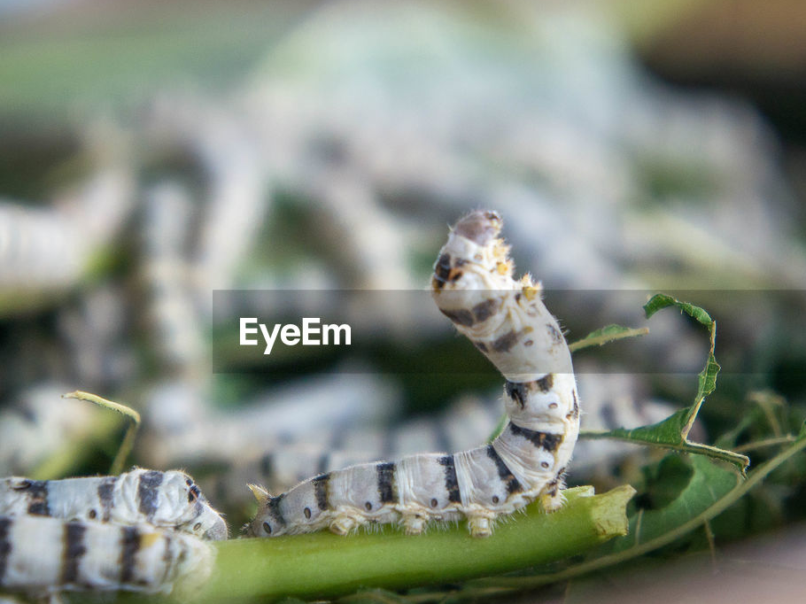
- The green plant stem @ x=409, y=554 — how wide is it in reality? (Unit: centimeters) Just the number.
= 0.7
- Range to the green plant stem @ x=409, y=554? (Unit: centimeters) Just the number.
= 13.2
